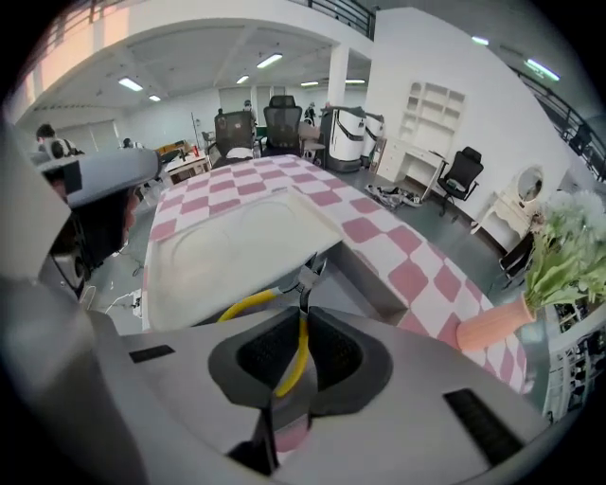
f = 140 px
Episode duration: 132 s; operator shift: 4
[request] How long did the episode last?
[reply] The episode lasted 132 seconds.
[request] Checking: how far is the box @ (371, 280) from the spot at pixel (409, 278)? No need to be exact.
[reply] 12 centimetres
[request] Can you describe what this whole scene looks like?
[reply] A gripper is reaching over a table covered with a pink and white checkered cloth, where there is a pale, shallow container and a yellow cable-like item. Behind it is a large, bright room with white walls, ceiling lights, black office chairs and white furniture. Flowers in a pinkish vase stand on the right.
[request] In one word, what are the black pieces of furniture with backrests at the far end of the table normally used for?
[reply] Sitting
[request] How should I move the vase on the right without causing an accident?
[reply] Hold it firmly around its body and keep it upright so that the flowers don't fall out.
